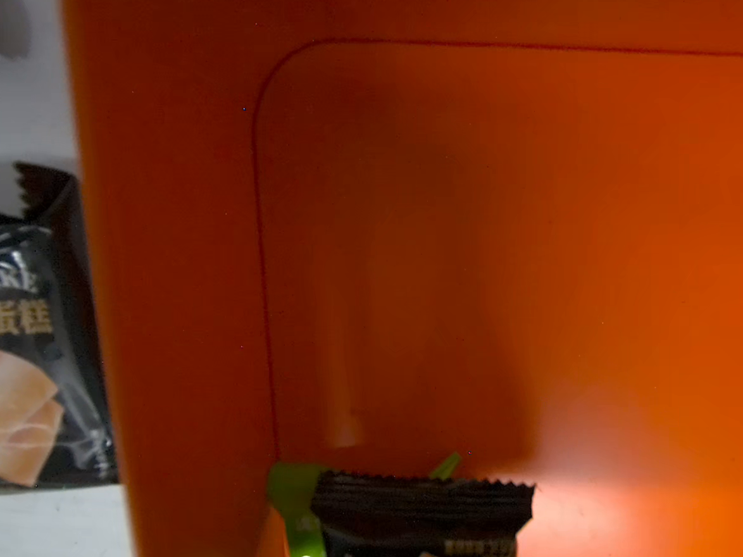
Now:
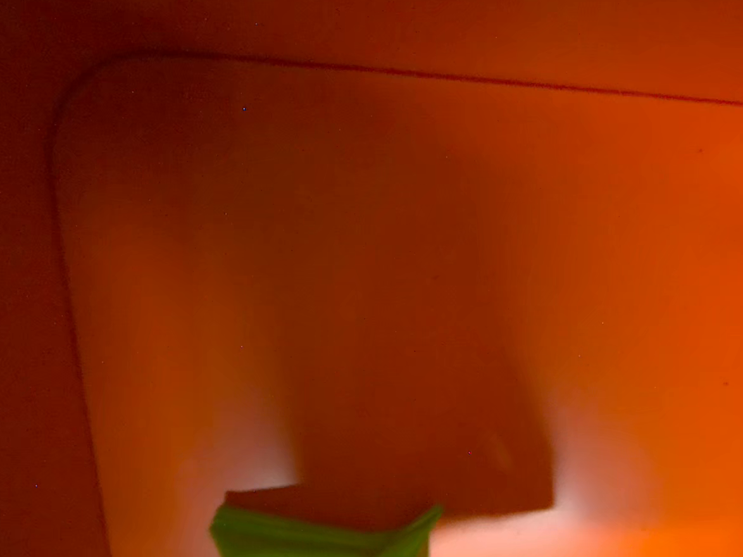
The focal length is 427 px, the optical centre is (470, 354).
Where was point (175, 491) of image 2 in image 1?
[330, 407]
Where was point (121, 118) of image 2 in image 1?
[307, 98]
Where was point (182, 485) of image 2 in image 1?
[335, 402]
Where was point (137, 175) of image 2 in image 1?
[316, 143]
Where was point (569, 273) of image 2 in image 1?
[665, 219]
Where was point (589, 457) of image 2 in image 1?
[680, 390]
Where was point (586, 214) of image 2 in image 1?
[681, 165]
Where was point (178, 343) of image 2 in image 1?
[339, 281]
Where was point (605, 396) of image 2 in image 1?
[696, 332]
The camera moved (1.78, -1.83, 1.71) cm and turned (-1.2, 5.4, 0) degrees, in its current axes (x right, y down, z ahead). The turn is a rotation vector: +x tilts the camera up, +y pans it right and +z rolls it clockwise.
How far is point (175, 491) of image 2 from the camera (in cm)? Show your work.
Same point in image 1: (330, 407)
Lens distortion: small, but non-square pixels can throw off triangulation
Estimated depth ~ 9.9 cm
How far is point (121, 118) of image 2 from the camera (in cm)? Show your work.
Same point in image 1: (307, 98)
Lens distortion: small, but non-square pixels can throw off triangulation
Estimated depth ~ 8.2 cm
